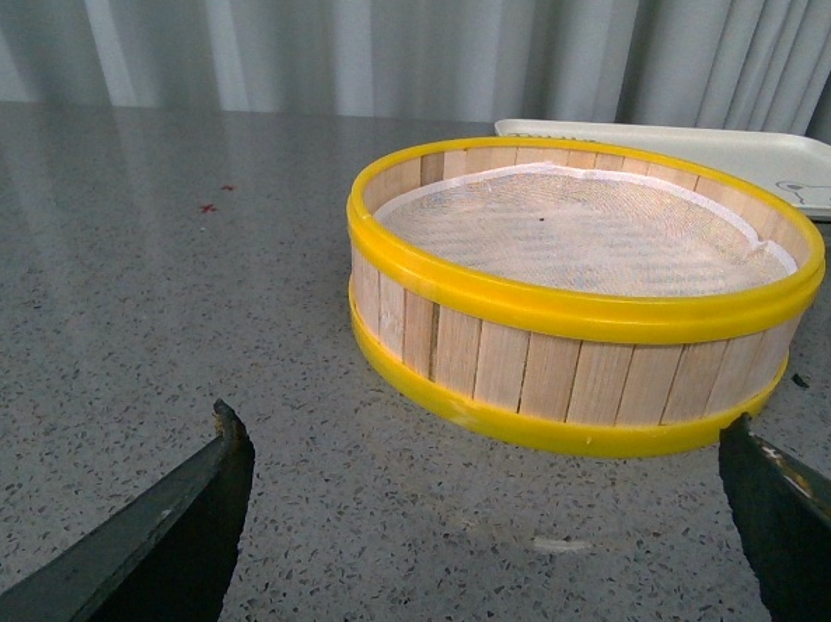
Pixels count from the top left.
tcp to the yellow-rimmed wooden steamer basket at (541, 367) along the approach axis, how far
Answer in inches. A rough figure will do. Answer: 3 inches
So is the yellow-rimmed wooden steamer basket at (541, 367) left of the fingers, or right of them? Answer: right
